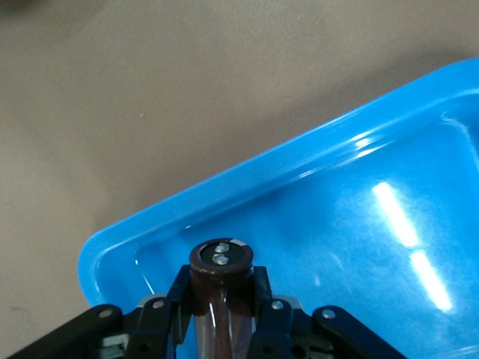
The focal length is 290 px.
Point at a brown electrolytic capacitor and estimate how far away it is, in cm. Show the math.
Position in the image: (221, 262)
Opposite edges: (195, 299), (253, 298)
Apparent span = √((253 − 195)² + (299 − 298)²) = 58 px
Physical span ≈ 2.6 cm
Depth = focal length × physical span / apparent span = 290 × 2.6 / 58 = 13.0 cm
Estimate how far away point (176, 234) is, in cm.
19.2
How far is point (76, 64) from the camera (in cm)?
18.5
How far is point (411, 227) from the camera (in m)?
0.16
